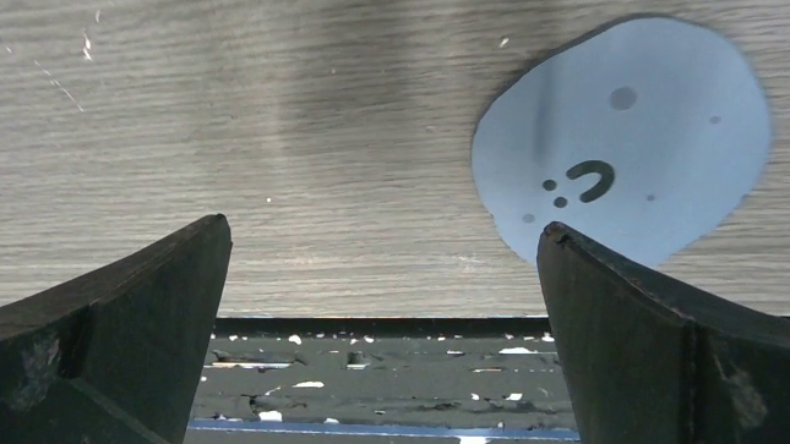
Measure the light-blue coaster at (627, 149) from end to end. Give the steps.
Physical size ≈ 8.5 cm
Edges: (498, 231), (749, 66)
Size in the image = sqrt((749 - 498)^2 + (231 - 66)^2) = 300 px
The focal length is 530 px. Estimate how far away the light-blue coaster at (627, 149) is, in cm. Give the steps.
Depth = focal length * physical size / size in the image = 530 * 8.5 / 300 = 15.0 cm
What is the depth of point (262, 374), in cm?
23.3
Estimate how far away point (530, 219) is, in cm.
17.4
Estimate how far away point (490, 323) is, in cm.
20.3
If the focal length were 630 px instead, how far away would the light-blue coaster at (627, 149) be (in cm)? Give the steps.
Depth = focal length * physical size / size in the image = 630 * 8.5 / 300 = 17.9 cm
